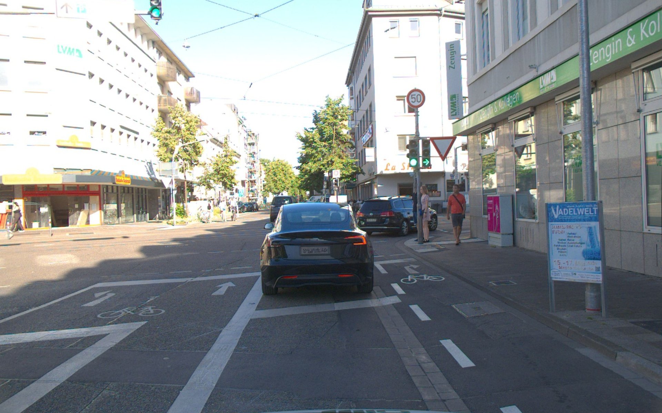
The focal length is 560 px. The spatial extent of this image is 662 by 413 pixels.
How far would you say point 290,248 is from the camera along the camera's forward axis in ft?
26.7

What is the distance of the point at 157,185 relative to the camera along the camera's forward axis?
45303 mm

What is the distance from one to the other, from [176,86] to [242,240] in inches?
1736

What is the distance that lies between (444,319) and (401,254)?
7309 mm

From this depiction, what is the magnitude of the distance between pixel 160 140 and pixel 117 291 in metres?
36.1

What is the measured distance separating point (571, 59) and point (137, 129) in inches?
1618

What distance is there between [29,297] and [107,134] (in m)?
32.2

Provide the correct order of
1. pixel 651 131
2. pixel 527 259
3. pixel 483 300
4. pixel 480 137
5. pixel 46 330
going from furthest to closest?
pixel 480 137
pixel 527 259
pixel 651 131
pixel 483 300
pixel 46 330

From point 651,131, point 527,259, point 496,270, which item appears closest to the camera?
point 651,131

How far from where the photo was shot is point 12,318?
303 inches

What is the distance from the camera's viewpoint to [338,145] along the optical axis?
51.1 m

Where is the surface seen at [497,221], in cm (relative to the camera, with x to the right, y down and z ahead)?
(433, 47, 1502)

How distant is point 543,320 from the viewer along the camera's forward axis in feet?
21.4

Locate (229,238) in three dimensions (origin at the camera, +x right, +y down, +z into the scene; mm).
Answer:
(-4292, 1352, 22289)

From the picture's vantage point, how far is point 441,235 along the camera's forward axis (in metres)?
19.6

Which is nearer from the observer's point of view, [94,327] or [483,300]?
[94,327]

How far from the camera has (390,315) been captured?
293 inches

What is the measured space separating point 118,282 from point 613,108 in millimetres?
9643

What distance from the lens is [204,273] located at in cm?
1206

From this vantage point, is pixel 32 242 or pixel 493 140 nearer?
pixel 493 140

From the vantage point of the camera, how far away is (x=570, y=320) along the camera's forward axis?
6116 mm

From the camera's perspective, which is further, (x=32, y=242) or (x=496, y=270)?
(x=32, y=242)

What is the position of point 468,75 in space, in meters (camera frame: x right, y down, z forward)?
(4.40, -4.06, 18.49)
